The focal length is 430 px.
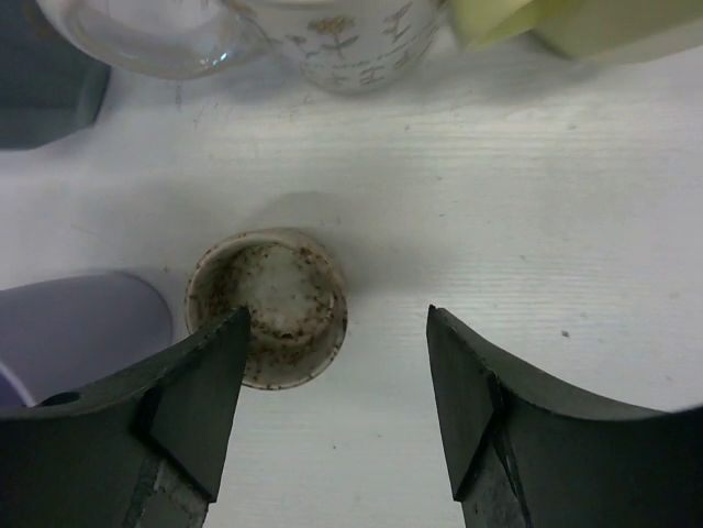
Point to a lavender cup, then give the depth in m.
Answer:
[77,330], 0.162 m

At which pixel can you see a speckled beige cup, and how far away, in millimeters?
(267,308), 226 millimeters

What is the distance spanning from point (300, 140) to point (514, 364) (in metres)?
0.155

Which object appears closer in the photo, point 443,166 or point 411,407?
point 443,166

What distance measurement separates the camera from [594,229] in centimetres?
21.1

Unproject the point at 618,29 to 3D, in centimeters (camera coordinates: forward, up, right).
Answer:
(12.6, 7.1, 7.7)

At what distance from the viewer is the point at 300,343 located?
22.0 cm

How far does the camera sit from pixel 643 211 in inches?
8.15

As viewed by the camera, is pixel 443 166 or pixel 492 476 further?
pixel 443 166

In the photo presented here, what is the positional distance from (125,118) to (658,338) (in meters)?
0.296

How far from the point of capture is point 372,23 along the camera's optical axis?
108mm

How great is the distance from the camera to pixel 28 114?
0.546 ft

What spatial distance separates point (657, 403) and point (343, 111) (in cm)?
22.5

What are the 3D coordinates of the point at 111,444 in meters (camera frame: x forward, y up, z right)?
(0.066, -0.028, -0.039)

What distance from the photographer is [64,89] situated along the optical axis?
17.9 cm

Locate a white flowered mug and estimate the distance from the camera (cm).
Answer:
(352, 44), 12.1 cm

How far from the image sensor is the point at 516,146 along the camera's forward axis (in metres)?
0.205

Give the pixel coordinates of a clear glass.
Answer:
[154,33]

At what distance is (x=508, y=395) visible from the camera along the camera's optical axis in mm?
79

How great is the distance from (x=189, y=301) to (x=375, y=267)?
0.091 m
